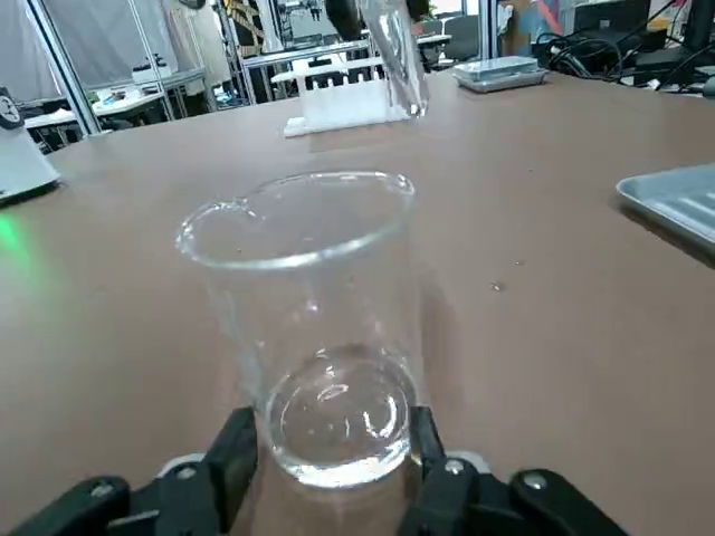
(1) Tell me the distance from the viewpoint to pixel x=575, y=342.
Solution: 20.8 centimeters
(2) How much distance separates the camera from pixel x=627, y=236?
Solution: 28.7 centimeters
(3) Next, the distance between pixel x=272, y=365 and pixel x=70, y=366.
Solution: 13.5 centimeters
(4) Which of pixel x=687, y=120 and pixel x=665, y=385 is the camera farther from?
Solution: pixel x=687, y=120
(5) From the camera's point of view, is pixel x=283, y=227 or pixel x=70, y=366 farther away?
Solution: pixel x=70, y=366
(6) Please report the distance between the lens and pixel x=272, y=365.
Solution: 21.3 centimeters
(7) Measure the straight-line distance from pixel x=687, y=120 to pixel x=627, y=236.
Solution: 32.1 centimeters
